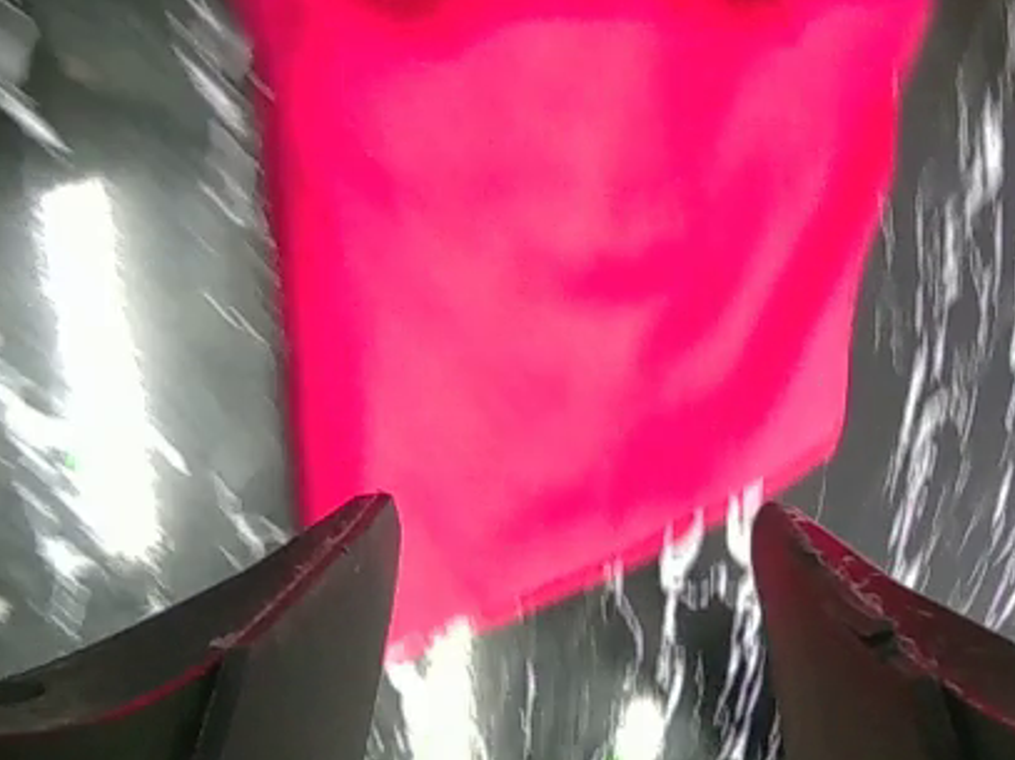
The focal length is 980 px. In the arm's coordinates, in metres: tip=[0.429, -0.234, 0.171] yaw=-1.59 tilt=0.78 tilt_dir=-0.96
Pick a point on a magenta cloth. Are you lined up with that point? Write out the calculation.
Magenta cloth: at (587, 38)
Going straight down, the gripper lands at: (219, 270)
Gap right in the image ≈ 0.109 m
Gap up in the image ≈ 0.055 m
Image right, in the arm's axes = (cos(yaw), sin(yaw)) = (cos(-1.59), sin(-1.59)) = (-0.019, -1.000)
Image up, in the arm's axes = (-sin(yaw), cos(yaw)) = (1.000, -0.019)
Move = gap right × image right + gap up × image up = 0.109 × (-0.019, -1.000) + 0.055 × (1.000, -0.019) = (0.053, -0.110) m
Goal = tip + move = (0.429, -0.234) + (0.053, -0.110) = (0.482, -0.344) m
Distance to move = √(0.053² + (-0.110)²) = 0.122 m
Lined up (within 0.02 m)? 0.122 ≥ 0.02, so no
